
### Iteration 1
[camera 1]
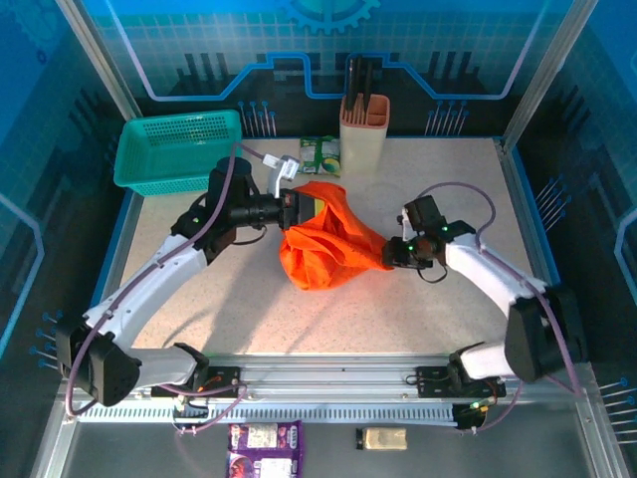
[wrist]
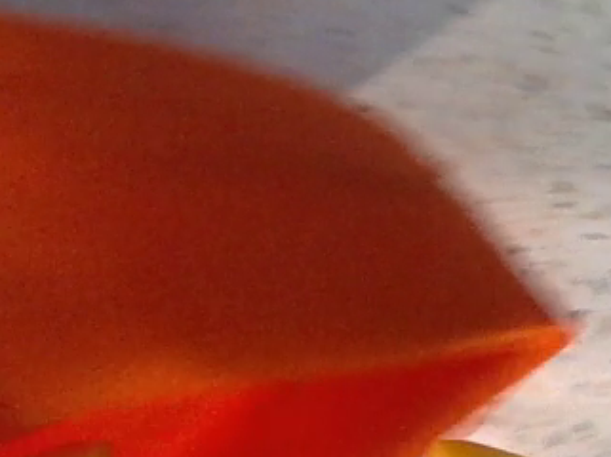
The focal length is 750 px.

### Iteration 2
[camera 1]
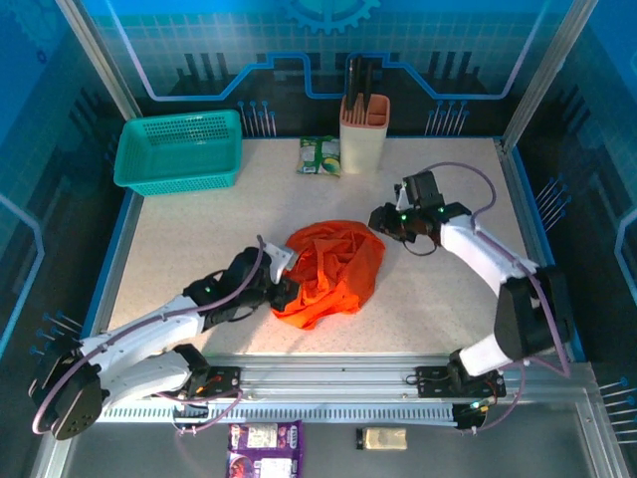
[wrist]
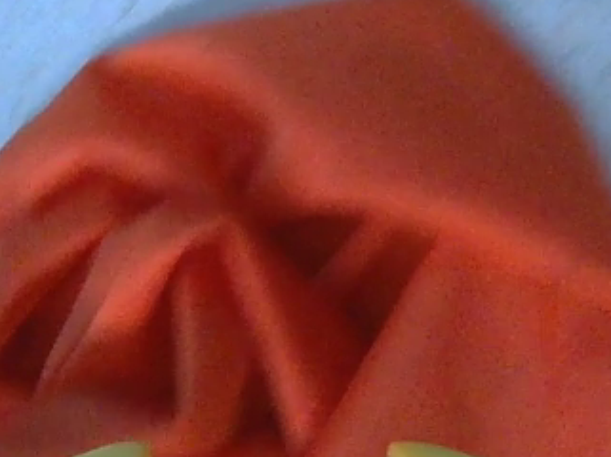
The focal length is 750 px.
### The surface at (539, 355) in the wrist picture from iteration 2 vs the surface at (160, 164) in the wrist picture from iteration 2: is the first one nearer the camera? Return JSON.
{"value": true}

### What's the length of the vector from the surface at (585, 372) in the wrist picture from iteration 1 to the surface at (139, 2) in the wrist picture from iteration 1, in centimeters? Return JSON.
{"value_cm": 12.8}

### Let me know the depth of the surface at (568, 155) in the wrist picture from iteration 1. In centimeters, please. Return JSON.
{"value_cm": 15.3}

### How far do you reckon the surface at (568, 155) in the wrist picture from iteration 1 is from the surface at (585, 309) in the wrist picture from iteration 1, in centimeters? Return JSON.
{"value_cm": 3.2}

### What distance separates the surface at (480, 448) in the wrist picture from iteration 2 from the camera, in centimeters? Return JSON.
{"value_cm": 17.5}

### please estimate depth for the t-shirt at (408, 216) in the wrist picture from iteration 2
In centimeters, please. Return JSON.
{"value_cm": 17.5}

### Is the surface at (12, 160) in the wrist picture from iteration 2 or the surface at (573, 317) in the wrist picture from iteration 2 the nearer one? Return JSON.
{"value": "surface at (573, 317) in the wrist picture from iteration 2"}

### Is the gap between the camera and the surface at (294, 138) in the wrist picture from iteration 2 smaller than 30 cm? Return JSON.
{"value": true}

